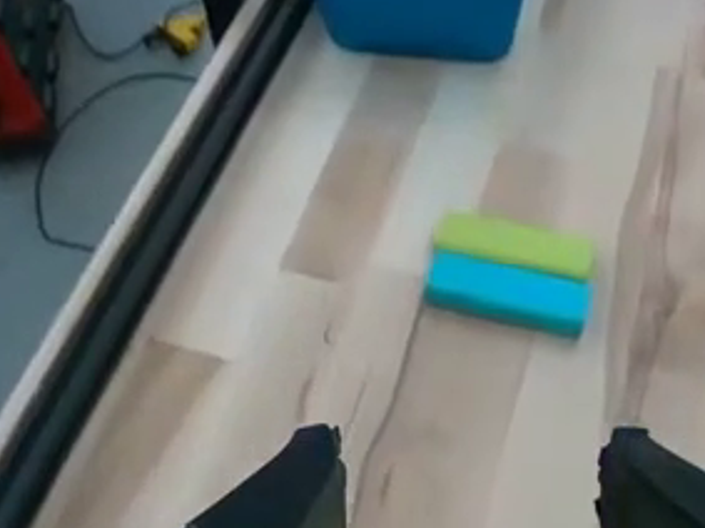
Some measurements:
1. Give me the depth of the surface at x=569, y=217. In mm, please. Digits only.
412
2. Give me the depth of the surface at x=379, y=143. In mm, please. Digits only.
453
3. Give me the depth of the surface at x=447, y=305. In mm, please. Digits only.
384
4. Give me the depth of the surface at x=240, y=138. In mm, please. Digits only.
463
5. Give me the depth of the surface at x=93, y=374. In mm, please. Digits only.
375
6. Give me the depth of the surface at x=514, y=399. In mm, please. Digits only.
357
